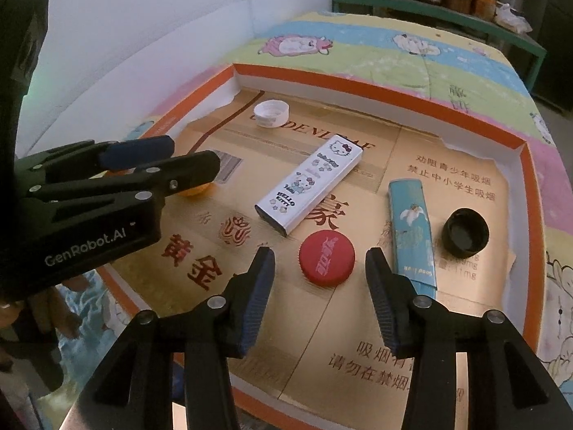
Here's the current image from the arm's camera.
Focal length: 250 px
Looking at the picture, what's the actual width of the red cap at pixel column 327, row 262?
The estimated width of the red cap at pixel column 327, row 262 is 2.9 centimeters.
Identify the one closer to the camera: the teal box at pixel column 411, row 231 or the white cap at pixel column 272, row 114.
For the teal box at pixel column 411, row 231 versus the white cap at pixel column 272, row 114, closer to the camera is the teal box.
how far away is the white Hello Kitty box at pixel column 310, row 183 from the camera in this shot
The image puts the white Hello Kitty box at pixel column 310, row 183 at a depth of 15.3 centimeters.
Tell me the distance from the viewpoint to the black cap at pixel column 465, row 233.
The distance from the camera to the black cap at pixel column 465, row 233 comes out to 13.6 centimeters.
